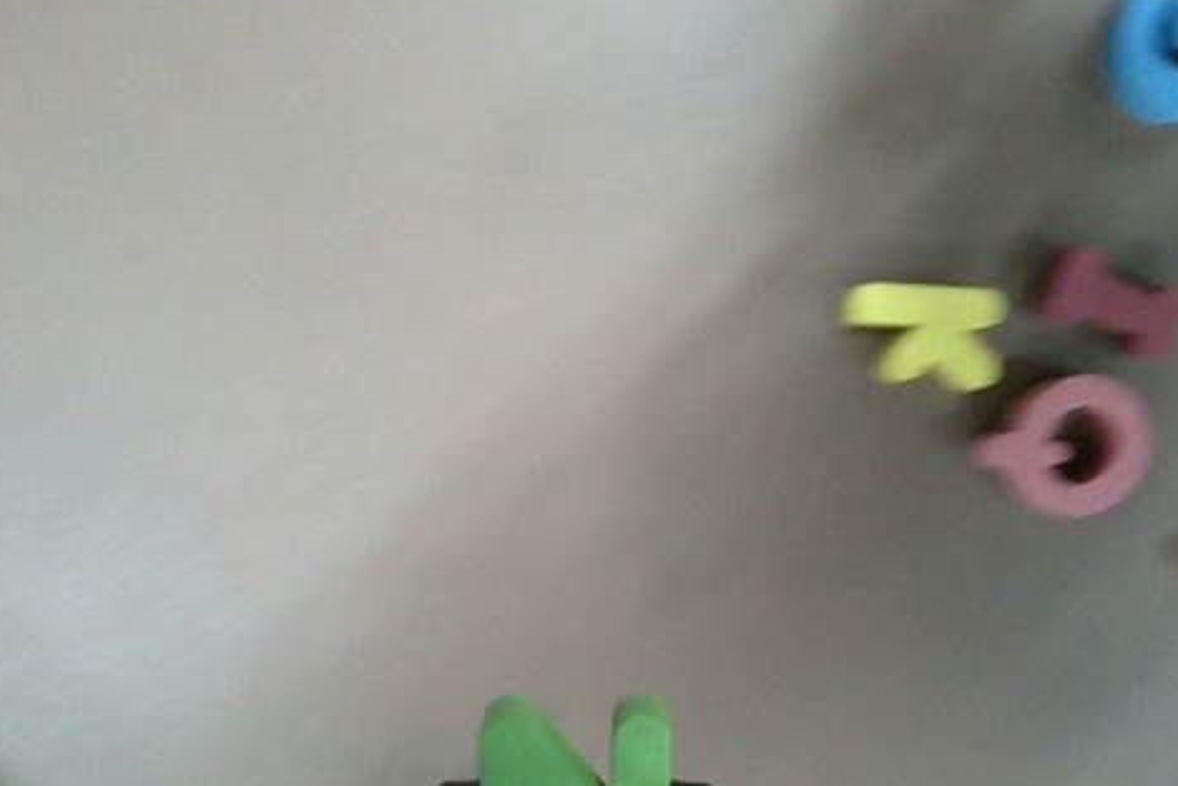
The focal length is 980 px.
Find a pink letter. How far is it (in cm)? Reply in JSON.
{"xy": [1031, 455], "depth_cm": 22.1}
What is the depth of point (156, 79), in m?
0.194
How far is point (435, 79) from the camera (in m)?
0.200
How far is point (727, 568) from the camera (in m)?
0.225
